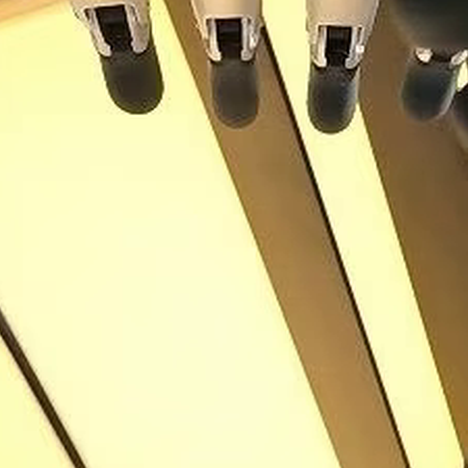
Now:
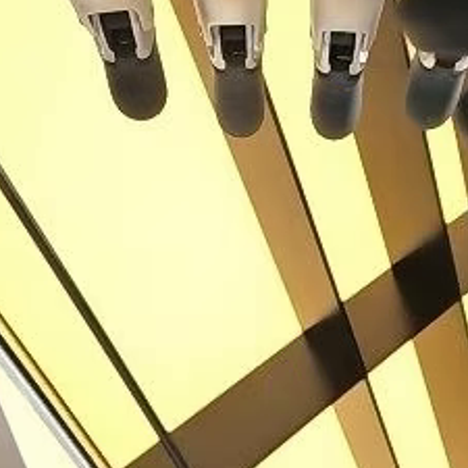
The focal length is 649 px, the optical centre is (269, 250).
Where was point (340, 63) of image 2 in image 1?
on the gripper
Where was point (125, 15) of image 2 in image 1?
on the gripper
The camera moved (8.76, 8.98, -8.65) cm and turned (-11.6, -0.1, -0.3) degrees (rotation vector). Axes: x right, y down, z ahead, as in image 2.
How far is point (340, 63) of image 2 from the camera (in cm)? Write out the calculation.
Match in image 1: it moves with the camera, so can't triangulate
Depth by eye ≈ 17.8 cm
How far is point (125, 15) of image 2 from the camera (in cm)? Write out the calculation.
Match in image 1: it moves with the camera, so can't triangulate
Depth by eye ≈ 13.5 cm
